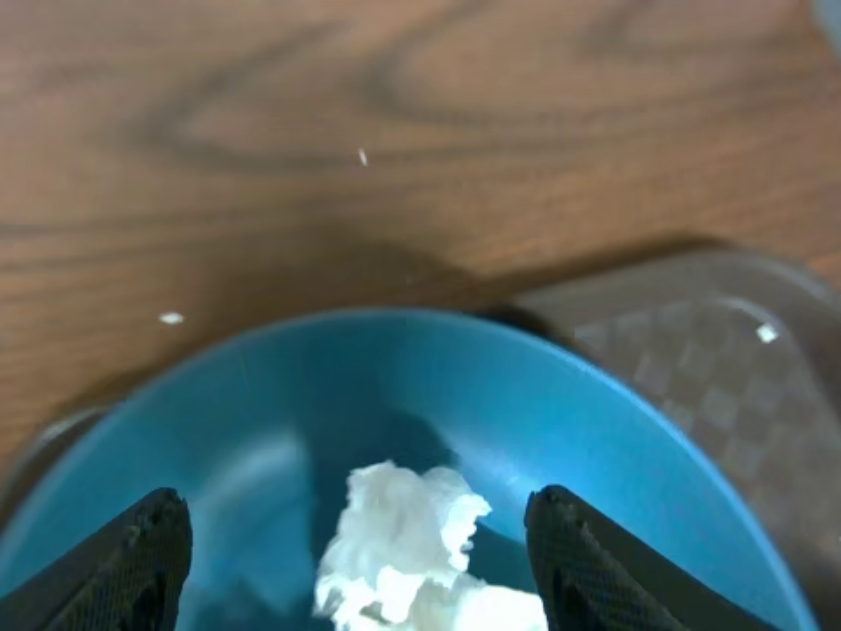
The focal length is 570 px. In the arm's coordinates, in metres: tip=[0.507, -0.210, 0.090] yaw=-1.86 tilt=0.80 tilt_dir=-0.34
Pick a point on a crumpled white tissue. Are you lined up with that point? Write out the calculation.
Crumpled white tissue: at (403, 547)
Where the gripper would land if lowered vertically: (335, 517)
Offset right in the image: about 0.017 m
Offset up in the image: about -0.008 m
Image right, in the arm's axes = (cos(yaw), sin(yaw)) = (cos(-1.86), sin(-1.86)) = (-0.285, -0.958)
Image up, in the arm's axes = (-sin(yaw), cos(yaw)) = (0.958, -0.285)
Move = offset right * image right + offset up * image up = 0.017 * (-0.285, -0.958) + (-0.008) * (0.958, -0.285) = (-0.013, -0.014) m
New position = tip + move = (0.507, -0.210) + (-0.013, -0.014) = (0.494, -0.224) m
Length of the move = sqrt((-0.013)^2 + (-0.014)^2) = 0.019 m
Lined up (within 0.02 m)? 0.019 < 0.02, so yes
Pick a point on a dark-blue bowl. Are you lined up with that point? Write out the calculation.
Dark-blue bowl: at (247, 412)
Where the gripper would land if lowered vertically: (335, 517)
Offset right in the image: about -0.028 m
Offset up in the image: about 0.029 m
Image right, in the arm's axes = (cos(yaw), sin(yaw)) = (cos(-1.86), sin(-1.86)) = (-0.285, -0.958)
Image up, in the arm's axes = (-sin(yaw), cos(yaw)) = (0.958, -0.285)
Move = offset right * image right + offset up * image up = -0.028 * (-0.285, -0.958) + 0.029 * (0.958, -0.285) = (0.036, 0.019) m
New position = tip + move = (0.507, -0.210) + (0.036, 0.019) = (0.543, -0.191) m
Length of the move = sqrt(0.036^2 + 0.019^2) = 0.041 m
Lined up (within 0.02 m)? 0.041 >= 0.02, so no
